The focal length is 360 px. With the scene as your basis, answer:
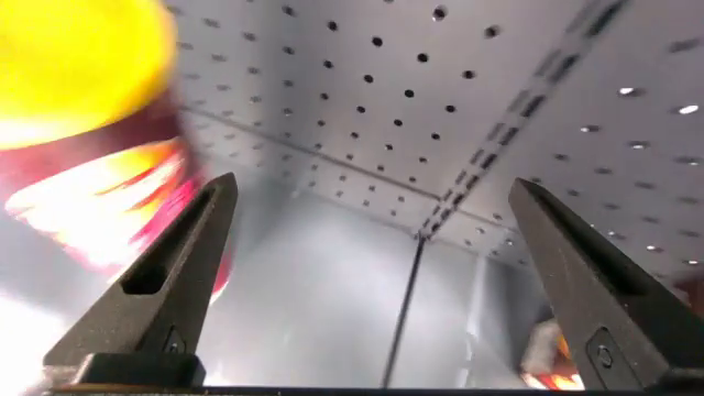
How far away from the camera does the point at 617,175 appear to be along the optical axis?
22.9 centimetres

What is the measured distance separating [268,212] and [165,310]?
0.871 ft

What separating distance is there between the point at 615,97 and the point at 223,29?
232 mm

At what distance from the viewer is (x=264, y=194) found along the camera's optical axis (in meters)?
0.349

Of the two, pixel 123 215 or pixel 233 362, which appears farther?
pixel 233 362

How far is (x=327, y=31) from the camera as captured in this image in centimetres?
20.9

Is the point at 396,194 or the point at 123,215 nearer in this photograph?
the point at 123,215

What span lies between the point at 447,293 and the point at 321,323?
0.116 meters

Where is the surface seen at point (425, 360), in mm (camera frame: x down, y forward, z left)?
(131, 287, -61)

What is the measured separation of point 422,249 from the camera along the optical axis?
34.4 cm

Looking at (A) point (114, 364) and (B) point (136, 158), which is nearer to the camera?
(A) point (114, 364)

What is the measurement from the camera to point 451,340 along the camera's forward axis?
0.981 ft

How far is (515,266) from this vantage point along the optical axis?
1.116 feet

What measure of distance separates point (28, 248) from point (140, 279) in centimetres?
29.5

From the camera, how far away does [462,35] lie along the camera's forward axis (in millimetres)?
187

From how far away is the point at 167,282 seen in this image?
80mm

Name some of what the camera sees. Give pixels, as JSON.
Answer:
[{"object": "blurred yellow-lidded can", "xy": [89, 143]}]

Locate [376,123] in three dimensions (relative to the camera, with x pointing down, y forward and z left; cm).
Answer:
(-5.3, 25.6, -2.0)
